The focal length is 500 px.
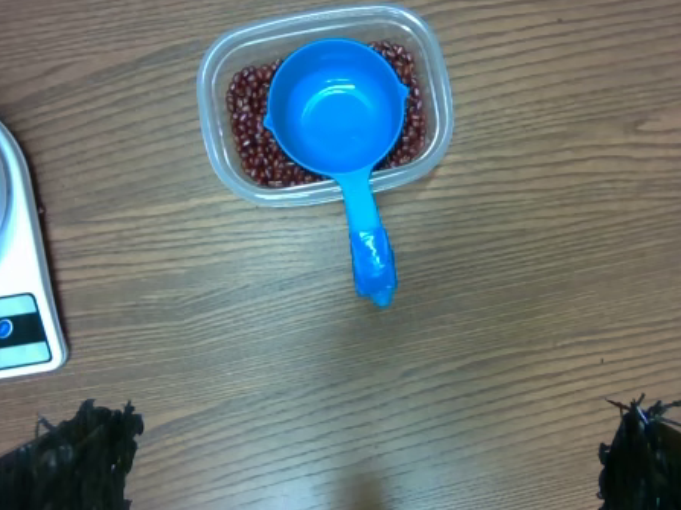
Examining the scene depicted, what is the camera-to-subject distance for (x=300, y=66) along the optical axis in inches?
12.93

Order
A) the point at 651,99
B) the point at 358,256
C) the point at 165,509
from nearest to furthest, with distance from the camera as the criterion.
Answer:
the point at 358,256 → the point at 651,99 → the point at 165,509

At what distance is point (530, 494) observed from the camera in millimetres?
399

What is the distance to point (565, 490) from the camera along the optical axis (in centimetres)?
39.8

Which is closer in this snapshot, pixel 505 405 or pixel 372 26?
pixel 372 26

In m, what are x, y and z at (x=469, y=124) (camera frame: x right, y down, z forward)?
(0.103, -0.104, 0.385)

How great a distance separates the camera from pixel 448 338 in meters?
0.394

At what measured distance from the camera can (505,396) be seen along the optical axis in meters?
0.395

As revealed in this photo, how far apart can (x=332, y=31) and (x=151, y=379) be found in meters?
0.296

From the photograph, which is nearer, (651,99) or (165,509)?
(651,99)

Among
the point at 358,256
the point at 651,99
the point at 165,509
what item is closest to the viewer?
the point at 358,256

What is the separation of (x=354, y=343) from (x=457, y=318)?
0.086 m

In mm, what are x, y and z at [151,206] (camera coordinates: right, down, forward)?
(-146, -38, 395)

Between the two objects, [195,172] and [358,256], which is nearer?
[358,256]

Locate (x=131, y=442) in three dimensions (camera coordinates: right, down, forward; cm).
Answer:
(-4.1, 3.7, 10.1)

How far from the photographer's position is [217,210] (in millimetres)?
394

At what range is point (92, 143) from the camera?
0.394 meters

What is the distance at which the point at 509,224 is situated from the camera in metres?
0.388

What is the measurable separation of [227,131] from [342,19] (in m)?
0.104

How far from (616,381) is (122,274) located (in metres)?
0.408

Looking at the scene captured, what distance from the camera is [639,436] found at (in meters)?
0.085

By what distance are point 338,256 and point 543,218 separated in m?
0.167

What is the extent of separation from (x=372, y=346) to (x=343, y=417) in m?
0.063
